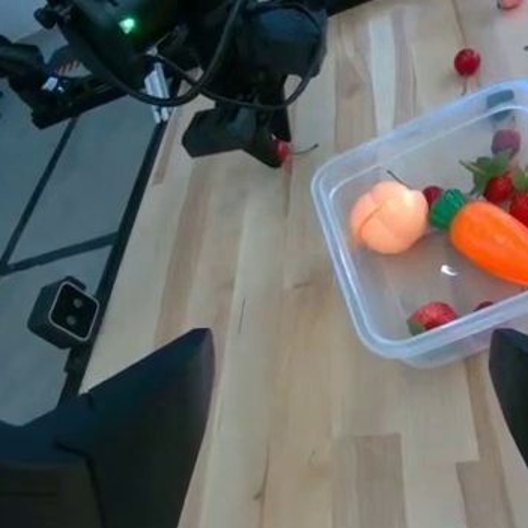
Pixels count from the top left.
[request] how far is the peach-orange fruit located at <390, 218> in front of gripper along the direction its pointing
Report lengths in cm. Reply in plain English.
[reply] 23.0cm ahead.
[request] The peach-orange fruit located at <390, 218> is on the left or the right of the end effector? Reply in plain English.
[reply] From what I can see, right.
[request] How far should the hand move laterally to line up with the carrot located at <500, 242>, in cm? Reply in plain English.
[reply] Approximately 10.0cm to the right.
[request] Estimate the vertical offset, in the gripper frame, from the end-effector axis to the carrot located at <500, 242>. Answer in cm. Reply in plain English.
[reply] In the gripper's frame, the vertical correction needed to align with the carrot located at <500, 242> is 3.6cm down.
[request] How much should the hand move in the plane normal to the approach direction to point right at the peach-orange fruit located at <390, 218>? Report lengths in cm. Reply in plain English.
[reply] It's 3.7cm to the right and 3.1cm down in the gripper's frame.
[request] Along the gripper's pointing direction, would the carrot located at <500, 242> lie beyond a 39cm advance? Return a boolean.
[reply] false
